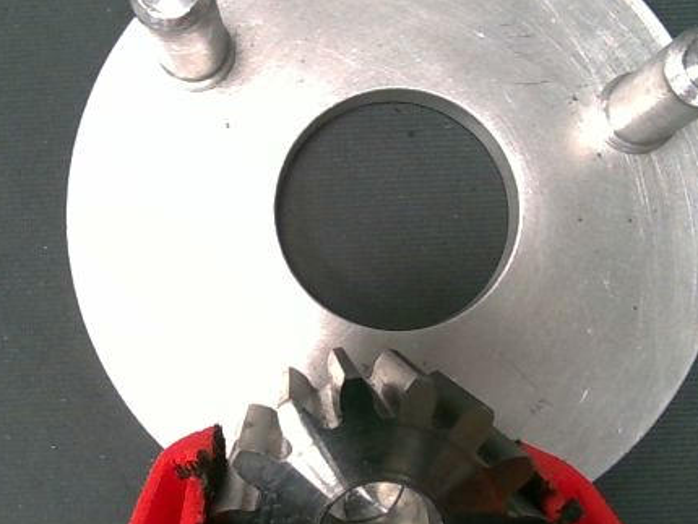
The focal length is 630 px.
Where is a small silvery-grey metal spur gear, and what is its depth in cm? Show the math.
Position in the image: (323, 471)
Endpoints: (213, 517), (542, 517)
Span in the image = 542 - 213 = 329 px
Actual span ≈ 4.1 cm
Distance = focal length × actual span / span in the image = 630 × 4.1 / 329 = 7.9 cm
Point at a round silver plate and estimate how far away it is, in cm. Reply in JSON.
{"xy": [465, 12], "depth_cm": 12.7}
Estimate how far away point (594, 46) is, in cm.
12.6
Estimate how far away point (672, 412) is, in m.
0.13
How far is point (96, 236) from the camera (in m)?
0.12
